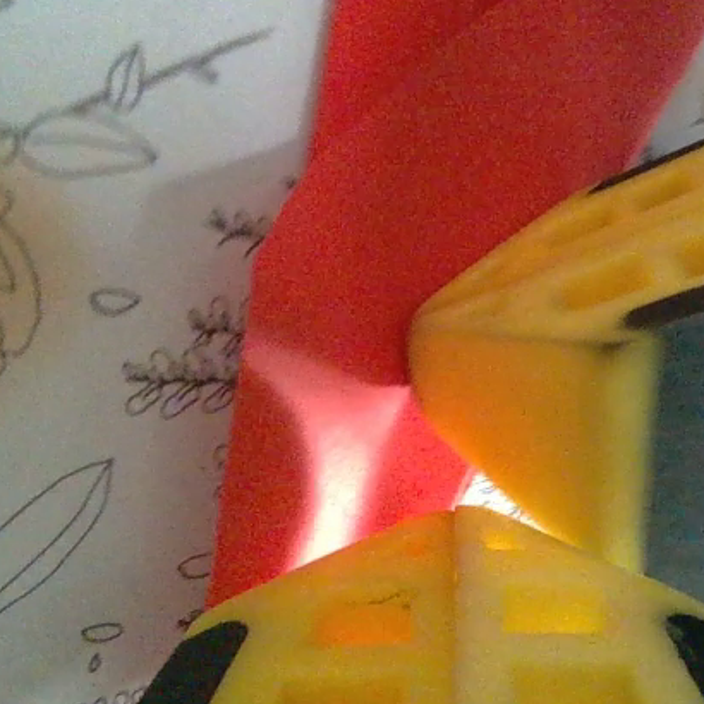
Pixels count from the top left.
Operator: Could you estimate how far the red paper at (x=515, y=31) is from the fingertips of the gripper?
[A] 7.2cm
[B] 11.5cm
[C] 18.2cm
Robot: A
